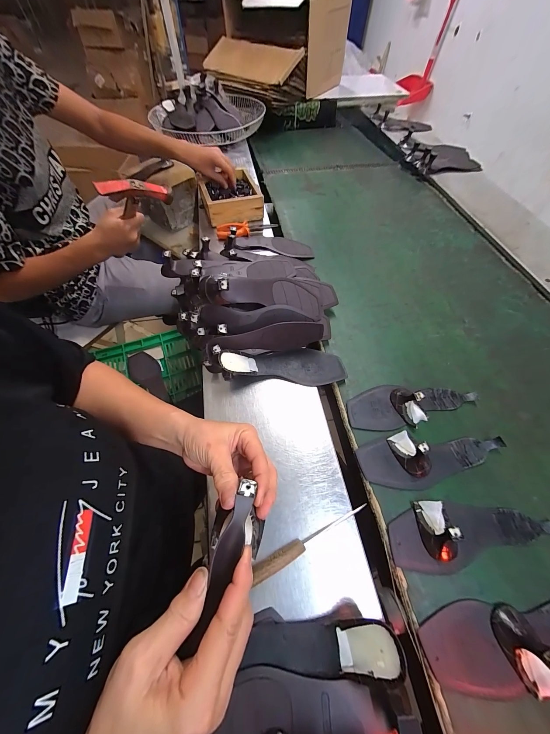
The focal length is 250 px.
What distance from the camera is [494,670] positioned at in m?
0.275

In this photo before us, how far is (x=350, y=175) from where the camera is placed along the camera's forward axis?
2.999 ft

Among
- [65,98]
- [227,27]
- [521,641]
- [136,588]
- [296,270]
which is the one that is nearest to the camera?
[136,588]

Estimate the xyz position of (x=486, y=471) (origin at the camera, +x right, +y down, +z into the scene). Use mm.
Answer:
(330, 163, 383)

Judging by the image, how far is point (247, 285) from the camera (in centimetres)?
42.1

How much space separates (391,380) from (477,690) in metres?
0.379

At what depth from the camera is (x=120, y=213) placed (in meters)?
0.533

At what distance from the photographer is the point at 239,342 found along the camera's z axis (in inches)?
16.70

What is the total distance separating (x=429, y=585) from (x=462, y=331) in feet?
1.533

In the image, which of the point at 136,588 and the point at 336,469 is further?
the point at 336,469

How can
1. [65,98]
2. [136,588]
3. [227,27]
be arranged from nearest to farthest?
1. [136,588]
2. [65,98]
3. [227,27]

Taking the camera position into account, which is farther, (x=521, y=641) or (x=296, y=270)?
(x=296, y=270)

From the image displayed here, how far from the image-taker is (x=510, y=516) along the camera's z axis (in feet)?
1.151

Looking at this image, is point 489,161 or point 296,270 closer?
point 296,270

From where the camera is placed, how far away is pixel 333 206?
786mm

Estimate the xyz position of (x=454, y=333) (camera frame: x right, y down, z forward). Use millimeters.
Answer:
(387, -71, 528)

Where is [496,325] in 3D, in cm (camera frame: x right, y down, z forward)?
(48.9, -9.2, 54.2)

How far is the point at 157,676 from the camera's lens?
16.4 centimetres

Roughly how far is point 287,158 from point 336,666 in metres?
1.417

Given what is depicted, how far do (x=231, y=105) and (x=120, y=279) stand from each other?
0.998 m

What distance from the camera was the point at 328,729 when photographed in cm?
23.2

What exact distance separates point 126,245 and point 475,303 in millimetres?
810

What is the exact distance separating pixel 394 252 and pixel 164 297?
0.654m
